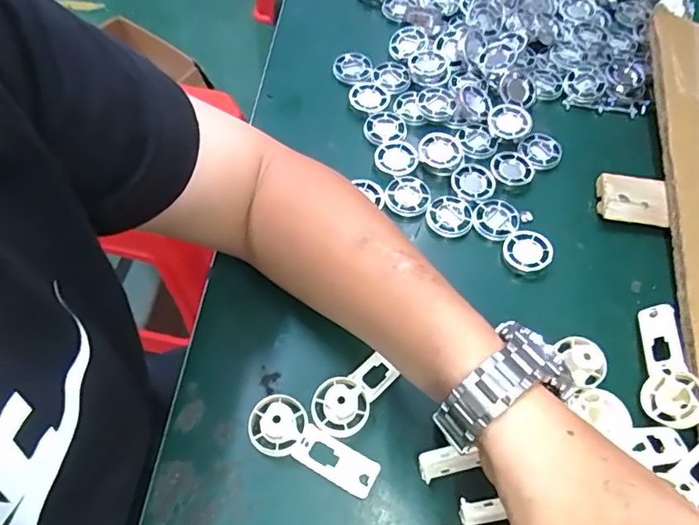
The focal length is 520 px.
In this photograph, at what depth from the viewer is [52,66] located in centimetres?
24.1

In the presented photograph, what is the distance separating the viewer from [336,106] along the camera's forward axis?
509mm

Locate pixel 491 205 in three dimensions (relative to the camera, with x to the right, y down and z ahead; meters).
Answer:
(0.125, -0.049, 0.452)

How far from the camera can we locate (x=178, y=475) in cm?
34.1

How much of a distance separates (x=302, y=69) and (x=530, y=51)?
0.235m

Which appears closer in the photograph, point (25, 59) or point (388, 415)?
point (25, 59)

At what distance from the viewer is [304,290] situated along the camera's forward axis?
1.111 feet

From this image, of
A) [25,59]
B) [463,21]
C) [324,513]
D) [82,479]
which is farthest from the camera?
[463,21]

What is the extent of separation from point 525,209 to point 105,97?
13.40 inches

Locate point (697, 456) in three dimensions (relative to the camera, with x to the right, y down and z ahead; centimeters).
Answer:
(23.2, 12.9, 33.6)

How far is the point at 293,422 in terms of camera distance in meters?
0.351

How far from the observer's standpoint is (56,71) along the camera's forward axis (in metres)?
0.243

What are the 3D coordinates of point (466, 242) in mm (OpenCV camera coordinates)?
(101, -17, 442)

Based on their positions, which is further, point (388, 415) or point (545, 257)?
point (545, 257)

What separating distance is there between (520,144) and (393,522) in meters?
0.344

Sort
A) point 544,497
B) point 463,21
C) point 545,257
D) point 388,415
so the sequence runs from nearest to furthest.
point 544,497 → point 388,415 → point 545,257 → point 463,21

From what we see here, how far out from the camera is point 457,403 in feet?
0.743

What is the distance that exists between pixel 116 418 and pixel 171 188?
13.7 cm

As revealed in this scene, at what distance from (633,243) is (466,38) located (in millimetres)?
259

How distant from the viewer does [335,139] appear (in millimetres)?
492

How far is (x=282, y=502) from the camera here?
1.105ft

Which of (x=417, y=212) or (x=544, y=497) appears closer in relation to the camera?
(x=544, y=497)

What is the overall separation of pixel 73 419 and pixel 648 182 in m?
0.476
